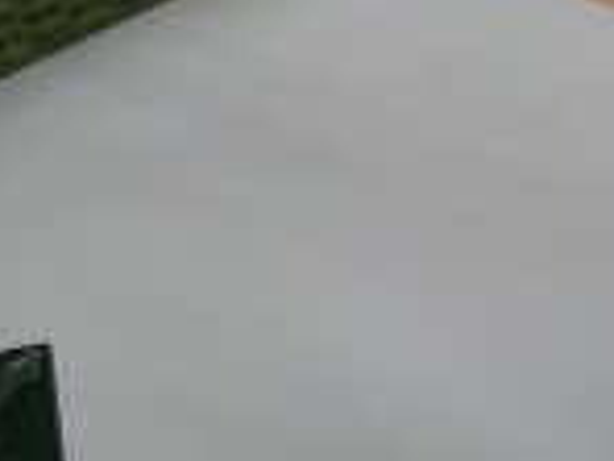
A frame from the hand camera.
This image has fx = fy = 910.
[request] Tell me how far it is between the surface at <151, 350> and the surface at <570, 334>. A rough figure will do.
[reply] 14 cm
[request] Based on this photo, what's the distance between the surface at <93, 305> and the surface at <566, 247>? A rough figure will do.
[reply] 17 cm
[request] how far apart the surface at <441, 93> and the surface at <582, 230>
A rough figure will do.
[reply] 11 cm
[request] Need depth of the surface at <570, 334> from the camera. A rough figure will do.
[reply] 29 cm
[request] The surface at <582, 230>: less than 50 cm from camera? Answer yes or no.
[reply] Yes
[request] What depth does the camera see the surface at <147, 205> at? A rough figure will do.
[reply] 37 cm
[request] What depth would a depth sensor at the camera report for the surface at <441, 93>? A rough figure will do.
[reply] 41 cm
